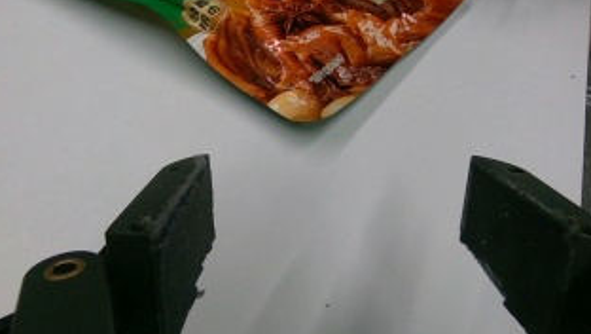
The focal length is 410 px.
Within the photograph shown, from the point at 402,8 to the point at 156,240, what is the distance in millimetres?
210

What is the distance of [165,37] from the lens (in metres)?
0.221

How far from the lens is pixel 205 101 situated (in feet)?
0.635

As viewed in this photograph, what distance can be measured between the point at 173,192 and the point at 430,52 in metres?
0.186

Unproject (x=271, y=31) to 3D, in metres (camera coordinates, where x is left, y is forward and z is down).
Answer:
(0.012, 0.201, -0.067)

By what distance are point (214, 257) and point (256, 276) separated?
17mm

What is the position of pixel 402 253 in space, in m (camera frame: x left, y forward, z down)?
(-0.039, 0.150, 0.031)

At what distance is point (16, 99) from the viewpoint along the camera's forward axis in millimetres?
189

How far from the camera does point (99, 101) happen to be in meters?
0.191

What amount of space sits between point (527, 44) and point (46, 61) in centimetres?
26.0

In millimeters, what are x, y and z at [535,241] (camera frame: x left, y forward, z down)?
(-44, 75, 14)

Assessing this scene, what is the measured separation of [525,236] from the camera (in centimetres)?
7.8

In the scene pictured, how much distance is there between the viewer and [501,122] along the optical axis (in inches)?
7.54

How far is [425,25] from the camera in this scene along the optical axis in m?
0.224

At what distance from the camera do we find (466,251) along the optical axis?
151 millimetres

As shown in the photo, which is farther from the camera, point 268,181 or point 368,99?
point 368,99

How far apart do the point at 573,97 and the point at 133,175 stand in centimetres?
21.3

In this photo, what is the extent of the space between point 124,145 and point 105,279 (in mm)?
123

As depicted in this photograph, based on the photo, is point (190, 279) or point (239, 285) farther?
point (239, 285)

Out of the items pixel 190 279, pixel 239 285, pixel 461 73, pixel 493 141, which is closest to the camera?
pixel 190 279

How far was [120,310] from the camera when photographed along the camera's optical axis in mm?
69

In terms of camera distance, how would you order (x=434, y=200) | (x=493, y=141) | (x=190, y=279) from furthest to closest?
(x=493, y=141) > (x=434, y=200) > (x=190, y=279)

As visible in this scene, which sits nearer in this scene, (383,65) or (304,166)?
(304,166)
